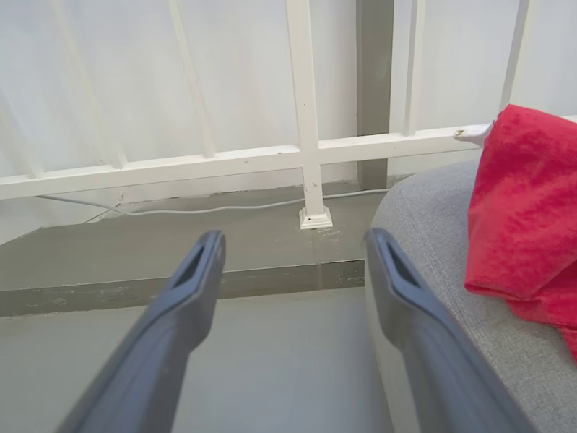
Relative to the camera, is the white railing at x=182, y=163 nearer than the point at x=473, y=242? no
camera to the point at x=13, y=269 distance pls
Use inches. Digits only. 31.3
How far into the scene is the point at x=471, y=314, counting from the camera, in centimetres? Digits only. 26.5
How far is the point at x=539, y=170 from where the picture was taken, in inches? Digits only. 9.0
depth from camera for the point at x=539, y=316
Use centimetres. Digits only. 22.8
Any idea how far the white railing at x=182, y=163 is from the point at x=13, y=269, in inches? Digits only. 19.0
